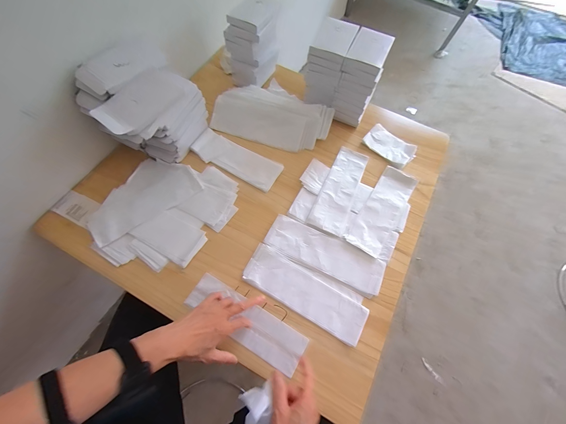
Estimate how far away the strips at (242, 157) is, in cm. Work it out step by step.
Edge pixels: (196, 139), (275, 180)
Physical span: about 23.2 cm
Span in pixels = sqrt((275 - 196)^2 + (180 - 139)^2) = 89 px
Focal length: about 240 px
Depth = focal length * physical span / span in pixels = 240 * 23.2 / 89 = 62.6 cm
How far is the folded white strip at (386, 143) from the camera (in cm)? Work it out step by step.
Edge pixels: (367, 133), (412, 160)
Physical span: about 13.9 cm
Span in pixels = sqrt((412 - 367)^2 + (160 - 133)^2) = 52 px
Depth = focal length * physical span / span in pixels = 240 * 13.9 / 52 = 64.2 cm
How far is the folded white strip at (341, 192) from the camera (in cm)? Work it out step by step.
Edge pixels: (354, 151), (324, 231)
Physical span: about 21.2 cm
Span in pixels = sqrt((354 - 324)^2 + (231 - 151)^2) = 85 px
Depth = focal length * physical span / span in pixels = 240 * 21.2 / 85 = 59.9 cm
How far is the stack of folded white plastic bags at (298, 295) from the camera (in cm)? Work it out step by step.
Edge pixels: (250, 258), (363, 329)
Physical span: about 27.8 cm
Span in pixels = sqrt((363 - 250)^2 + (329 - 258)^2) = 133 px
Depth = focal length * physical span / span in pixels = 240 * 27.8 / 133 = 50.2 cm
